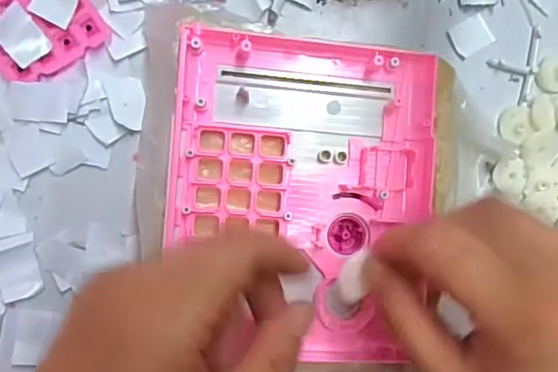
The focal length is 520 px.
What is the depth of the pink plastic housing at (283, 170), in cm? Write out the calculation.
Edges: (300, 38), (302, 361)
Actual size ≈ 16.7 cm
Size in the image = √((302 − 300)² + (361 − 38)²) = 323 px
Depth = focal length × actual size ÷ size in the image = 520 × 16.7 ÷ 323 = 26.9 cm
